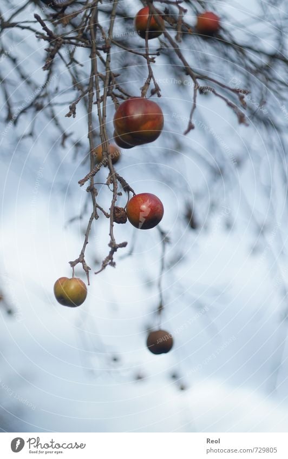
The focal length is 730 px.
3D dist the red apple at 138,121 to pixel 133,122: 0.6 cm
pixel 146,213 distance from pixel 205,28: 41.4 cm
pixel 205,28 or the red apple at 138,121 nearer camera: The red apple at 138,121
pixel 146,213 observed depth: 96.5 cm
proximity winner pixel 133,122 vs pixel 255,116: Pixel 133,122
